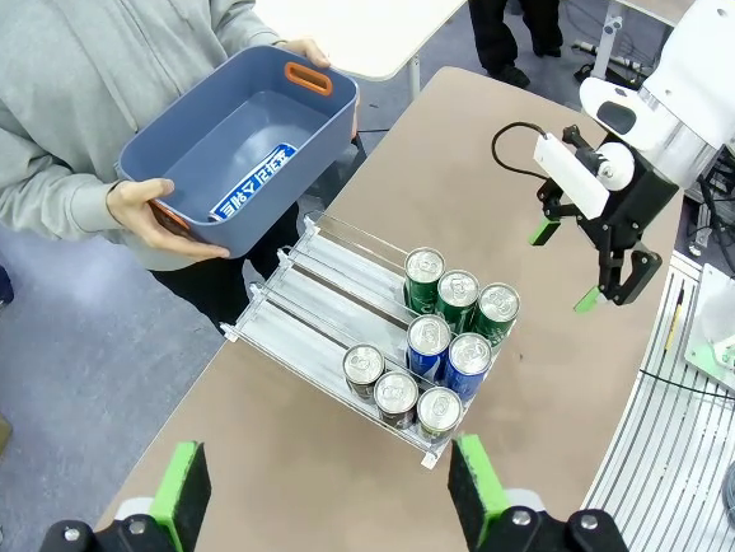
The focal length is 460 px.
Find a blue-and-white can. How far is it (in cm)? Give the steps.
Location: (427, 332)
Edges: (407, 348), (448, 348)
Span in pixels = 448 - 407 = 41 px
True span ~ 4.8 cm
Depth = focal length * true span / span in pixels = 460 * 4.8 / 41 = 53.9 cm
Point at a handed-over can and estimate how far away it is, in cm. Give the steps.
Location: (425, 262)
Edges: (406, 281), (438, 281)
Span in pixels = 438 - 406 = 32 px
True span ~ 4.0 cm
Depth = focal length * true span / span in pixels = 460 * 4.0 / 32 = 57.5 cm
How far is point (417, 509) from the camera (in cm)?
57.3
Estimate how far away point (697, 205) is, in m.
1.587
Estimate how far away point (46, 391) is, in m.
1.761
